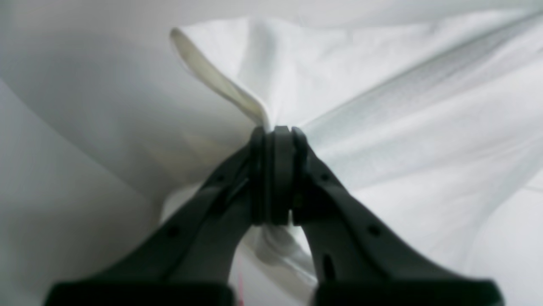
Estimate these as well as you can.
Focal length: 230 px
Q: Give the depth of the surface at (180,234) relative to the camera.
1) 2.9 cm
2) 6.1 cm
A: 2
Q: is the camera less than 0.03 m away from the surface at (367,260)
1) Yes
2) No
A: 2
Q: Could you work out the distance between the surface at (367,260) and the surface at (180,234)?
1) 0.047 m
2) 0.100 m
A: 1
